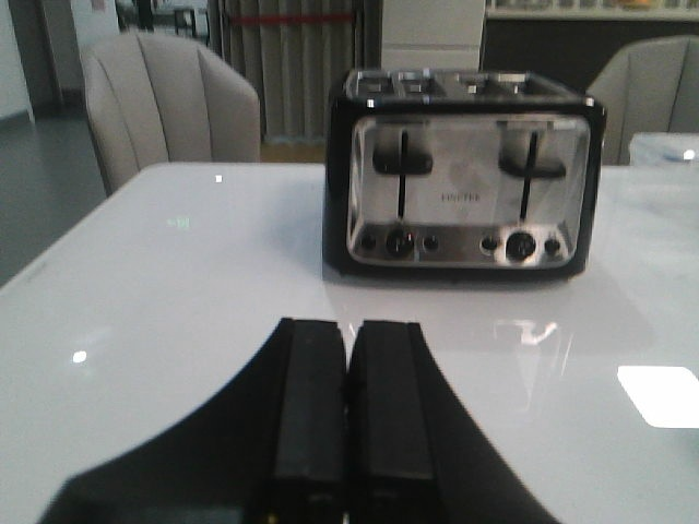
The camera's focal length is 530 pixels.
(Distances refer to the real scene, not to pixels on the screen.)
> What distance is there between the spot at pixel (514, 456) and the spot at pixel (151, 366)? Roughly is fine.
The real-world distance between the spot at pixel (514, 456) and the spot at pixel (151, 366) is approximately 267 millimeters.
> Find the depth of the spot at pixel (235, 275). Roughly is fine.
The picture puts the spot at pixel (235, 275) at a depth of 548 millimeters.
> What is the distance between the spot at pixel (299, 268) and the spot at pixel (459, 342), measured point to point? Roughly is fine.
The estimated distance from the spot at pixel (459, 342) to the spot at pixel (299, 268) is 196 millimeters.
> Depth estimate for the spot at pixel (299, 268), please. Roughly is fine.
The spot at pixel (299, 268) appears at a camera distance of 565 millimeters.
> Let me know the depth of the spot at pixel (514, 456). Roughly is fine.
The spot at pixel (514, 456) lies at roughly 332 millimeters from the camera.
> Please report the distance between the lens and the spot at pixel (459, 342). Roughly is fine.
The spot at pixel (459, 342) appears at a camera distance of 442 millimeters.
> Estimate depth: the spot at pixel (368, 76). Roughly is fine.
The spot at pixel (368, 76) lies at roughly 642 millimeters from the camera.
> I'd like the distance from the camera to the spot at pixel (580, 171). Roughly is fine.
In camera coordinates, the spot at pixel (580, 171) has a depth of 483 millimeters.
